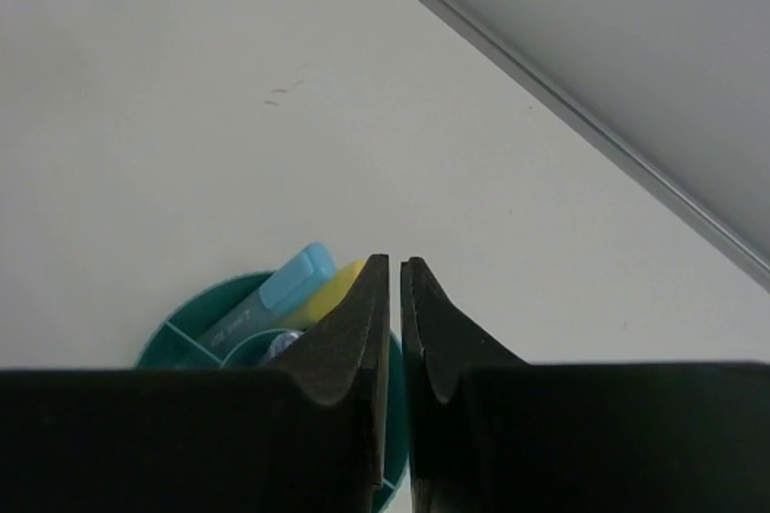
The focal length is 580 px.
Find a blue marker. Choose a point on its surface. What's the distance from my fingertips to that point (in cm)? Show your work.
Where the fingertips would meet: pixel (394, 269), depth ≈ 14.9 cm
Blue marker: pixel (309, 272), depth ≈ 30.4 cm
Forward = object depth - fingertip depth = 30.4 - 14.9 = 15.5 cm
Right of the fingertips ≈ -4.8 cm
Down from the fingertips ≈ 2.4 cm
Straight-line distance = sqrt(forward^2 + right^2 + down^2) = sqrt(15.5^2 + (-4.8)^2 + 2.4^2) = 16.4 cm
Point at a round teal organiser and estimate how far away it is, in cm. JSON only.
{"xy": [176, 347], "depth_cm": 30.9}
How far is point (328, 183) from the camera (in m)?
0.484
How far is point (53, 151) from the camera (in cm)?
44.0
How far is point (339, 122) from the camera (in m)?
0.524
